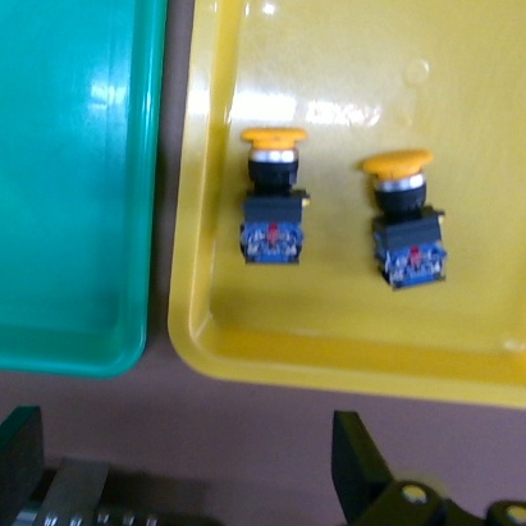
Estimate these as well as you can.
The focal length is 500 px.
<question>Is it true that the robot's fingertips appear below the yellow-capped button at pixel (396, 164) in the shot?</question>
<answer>Yes</answer>
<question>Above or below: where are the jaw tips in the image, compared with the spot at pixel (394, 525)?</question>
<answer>Above</answer>
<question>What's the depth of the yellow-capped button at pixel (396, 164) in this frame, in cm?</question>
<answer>28.3 cm</answer>
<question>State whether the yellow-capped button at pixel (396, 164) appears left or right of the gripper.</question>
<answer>Right</answer>
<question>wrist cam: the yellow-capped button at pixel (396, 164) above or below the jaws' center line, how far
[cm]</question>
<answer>Up 9.0 cm</answer>
